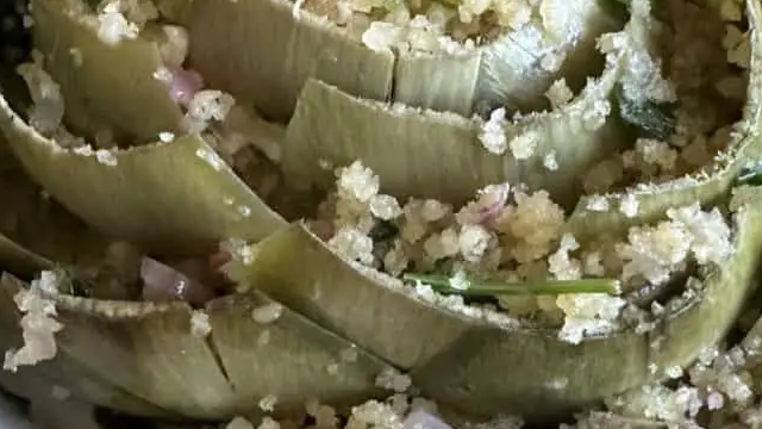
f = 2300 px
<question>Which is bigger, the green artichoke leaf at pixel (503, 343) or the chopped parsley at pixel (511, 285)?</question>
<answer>green artichoke leaf</answer>
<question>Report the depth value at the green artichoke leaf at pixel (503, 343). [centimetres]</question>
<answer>26.8</answer>
